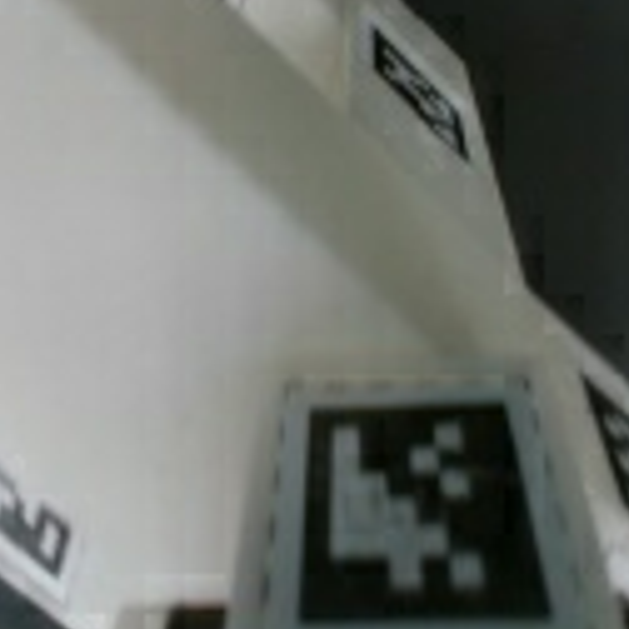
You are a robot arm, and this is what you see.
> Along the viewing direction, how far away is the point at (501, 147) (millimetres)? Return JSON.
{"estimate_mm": 182}
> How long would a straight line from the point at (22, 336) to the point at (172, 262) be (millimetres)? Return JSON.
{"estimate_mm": 19}
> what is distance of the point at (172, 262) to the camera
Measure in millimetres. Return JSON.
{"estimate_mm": 95}
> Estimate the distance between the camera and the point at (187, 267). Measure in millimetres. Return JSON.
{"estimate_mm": 96}
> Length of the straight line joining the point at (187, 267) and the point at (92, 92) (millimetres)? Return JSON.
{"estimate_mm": 16}
